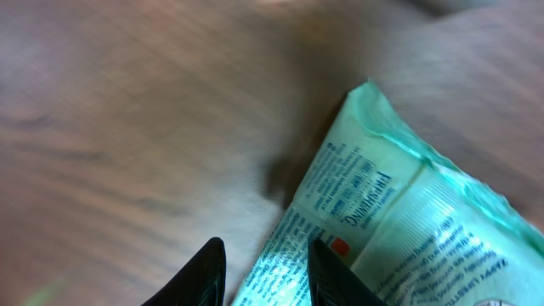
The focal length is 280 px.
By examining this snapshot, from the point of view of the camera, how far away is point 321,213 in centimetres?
9.8

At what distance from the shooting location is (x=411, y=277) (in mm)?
92

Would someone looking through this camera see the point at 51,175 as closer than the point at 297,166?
No

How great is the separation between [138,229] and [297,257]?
0.280 feet

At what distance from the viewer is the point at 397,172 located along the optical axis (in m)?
0.090

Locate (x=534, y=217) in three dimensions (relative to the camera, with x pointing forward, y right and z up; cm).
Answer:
(9.5, 9.2, -2.3)

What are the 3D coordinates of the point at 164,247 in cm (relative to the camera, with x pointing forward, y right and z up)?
(14.0, -5.3, -4.9)

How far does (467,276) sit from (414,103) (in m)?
0.059

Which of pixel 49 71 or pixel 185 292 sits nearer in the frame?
pixel 185 292

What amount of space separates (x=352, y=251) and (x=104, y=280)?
14.5 centimetres

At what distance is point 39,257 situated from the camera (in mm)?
167

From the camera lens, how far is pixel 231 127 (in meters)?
0.113

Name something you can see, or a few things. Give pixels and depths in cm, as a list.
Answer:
- teal packet (387, 212): 9.1 cm

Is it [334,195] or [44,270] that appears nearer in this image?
[334,195]

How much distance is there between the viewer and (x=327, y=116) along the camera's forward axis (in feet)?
0.337

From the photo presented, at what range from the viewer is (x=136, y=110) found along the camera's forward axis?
122 millimetres

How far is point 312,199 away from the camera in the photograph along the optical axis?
0.327ft

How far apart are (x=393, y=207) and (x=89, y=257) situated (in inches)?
6.40
